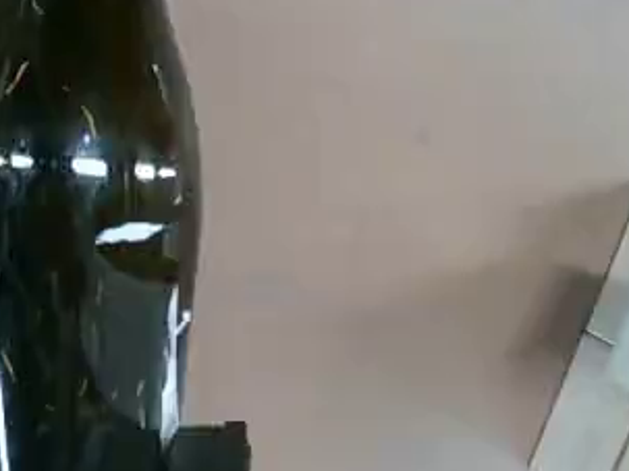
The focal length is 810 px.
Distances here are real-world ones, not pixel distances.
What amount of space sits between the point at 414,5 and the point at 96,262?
0.639 feet

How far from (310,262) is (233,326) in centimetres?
4.5

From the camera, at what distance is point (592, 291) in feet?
1.627

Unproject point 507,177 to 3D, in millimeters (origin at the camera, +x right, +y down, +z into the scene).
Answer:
(95, -29, 414)

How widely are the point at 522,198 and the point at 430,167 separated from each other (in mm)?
72

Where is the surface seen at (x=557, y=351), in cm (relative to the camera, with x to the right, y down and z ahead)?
(14.3, 6.9, 50.0)

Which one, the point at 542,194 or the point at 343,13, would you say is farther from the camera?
the point at 542,194

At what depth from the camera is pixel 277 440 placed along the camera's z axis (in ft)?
1.277

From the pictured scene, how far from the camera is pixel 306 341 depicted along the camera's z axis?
37.5cm

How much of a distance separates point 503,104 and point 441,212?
2.31 inches

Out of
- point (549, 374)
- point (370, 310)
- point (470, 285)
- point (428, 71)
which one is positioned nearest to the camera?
point (428, 71)

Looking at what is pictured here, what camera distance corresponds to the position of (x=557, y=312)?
484 millimetres

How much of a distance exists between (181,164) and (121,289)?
3.7cm

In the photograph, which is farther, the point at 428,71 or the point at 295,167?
the point at 428,71

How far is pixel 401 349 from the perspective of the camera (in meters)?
0.417

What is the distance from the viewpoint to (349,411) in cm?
41.2

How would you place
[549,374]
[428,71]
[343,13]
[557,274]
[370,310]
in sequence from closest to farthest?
[343,13] < [428,71] < [370,310] < [557,274] < [549,374]

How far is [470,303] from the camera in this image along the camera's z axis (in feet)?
1.426

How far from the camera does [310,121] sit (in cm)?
32.9

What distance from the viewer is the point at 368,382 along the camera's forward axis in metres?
0.412

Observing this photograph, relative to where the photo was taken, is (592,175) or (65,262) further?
(592,175)

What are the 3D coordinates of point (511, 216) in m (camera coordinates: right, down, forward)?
(0.100, -0.010, 0.427)

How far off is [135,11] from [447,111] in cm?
19.8
